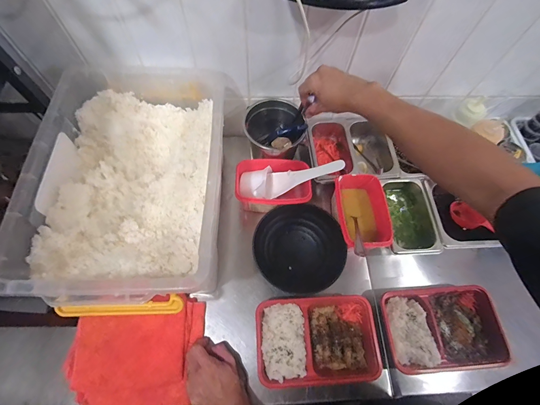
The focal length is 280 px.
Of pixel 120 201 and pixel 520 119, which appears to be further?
pixel 520 119

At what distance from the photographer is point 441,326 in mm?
538

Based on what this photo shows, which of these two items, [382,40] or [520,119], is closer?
[382,40]

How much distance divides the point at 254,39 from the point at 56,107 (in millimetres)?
360

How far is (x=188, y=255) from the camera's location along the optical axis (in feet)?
1.568

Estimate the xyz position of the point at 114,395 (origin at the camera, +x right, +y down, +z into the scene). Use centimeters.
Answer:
(-27.0, 33.5, 48.1)

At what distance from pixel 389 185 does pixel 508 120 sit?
393 mm

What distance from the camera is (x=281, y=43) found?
50.6 centimetres

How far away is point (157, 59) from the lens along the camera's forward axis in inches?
20.26

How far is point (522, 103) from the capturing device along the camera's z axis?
676 millimetres

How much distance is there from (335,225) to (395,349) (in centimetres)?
25.1

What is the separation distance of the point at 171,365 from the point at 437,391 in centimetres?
50.2

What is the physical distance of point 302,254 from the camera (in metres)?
0.592

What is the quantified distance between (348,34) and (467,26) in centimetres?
22.5

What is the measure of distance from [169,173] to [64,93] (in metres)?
0.218

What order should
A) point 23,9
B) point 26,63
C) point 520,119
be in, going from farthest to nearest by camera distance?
point 520,119, point 26,63, point 23,9

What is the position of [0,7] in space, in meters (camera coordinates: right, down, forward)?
(-0.420, -0.303, 0.430)

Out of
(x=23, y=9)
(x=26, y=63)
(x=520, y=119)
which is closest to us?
(x=23, y=9)

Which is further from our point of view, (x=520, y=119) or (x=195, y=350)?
(x=520, y=119)

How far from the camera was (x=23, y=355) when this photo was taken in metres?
0.526

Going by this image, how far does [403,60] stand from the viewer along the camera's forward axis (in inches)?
21.80

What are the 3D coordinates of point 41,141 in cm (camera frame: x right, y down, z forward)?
(-36.4, -9.6, 44.0)

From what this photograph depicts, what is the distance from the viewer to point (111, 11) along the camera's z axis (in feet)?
1.458
